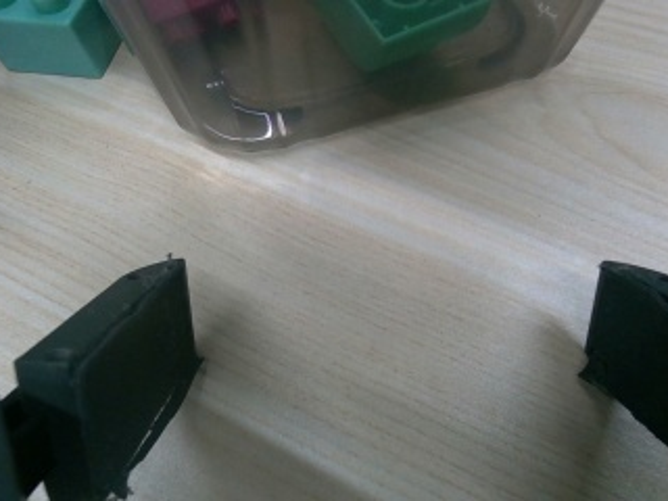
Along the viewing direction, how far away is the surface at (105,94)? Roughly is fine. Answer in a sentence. The surface at (105,94) has a depth from the camera of 138mm.
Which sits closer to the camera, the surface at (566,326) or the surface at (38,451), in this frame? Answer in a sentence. Checking the surface at (566,326) against the surface at (38,451), the one with less depth is the surface at (38,451).
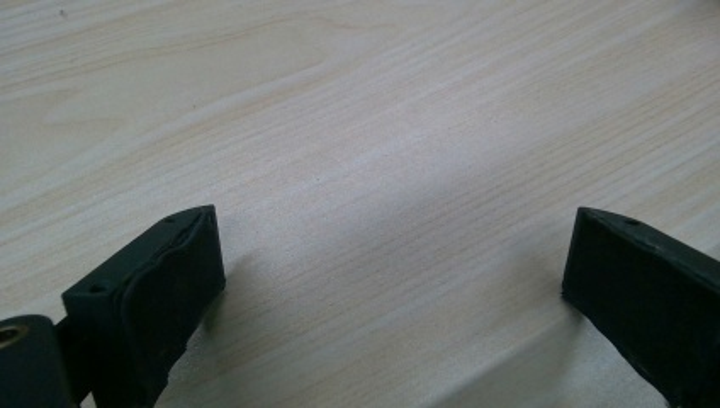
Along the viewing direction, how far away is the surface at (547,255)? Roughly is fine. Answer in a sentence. The surface at (547,255) has a depth from the camera of 107mm.
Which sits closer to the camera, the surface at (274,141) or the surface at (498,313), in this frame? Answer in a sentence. Checking the surface at (274,141) against the surface at (498,313), the one with less depth is the surface at (498,313).
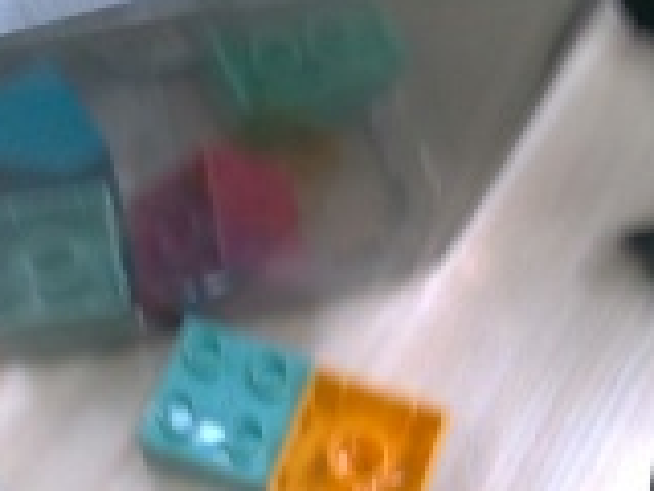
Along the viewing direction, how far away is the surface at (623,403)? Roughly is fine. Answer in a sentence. The surface at (623,403) has a depth from the camera of 226mm.
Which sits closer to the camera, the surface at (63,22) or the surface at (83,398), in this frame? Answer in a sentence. Checking the surface at (63,22) against the surface at (83,398), the one with less depth is the surface at (63,22).
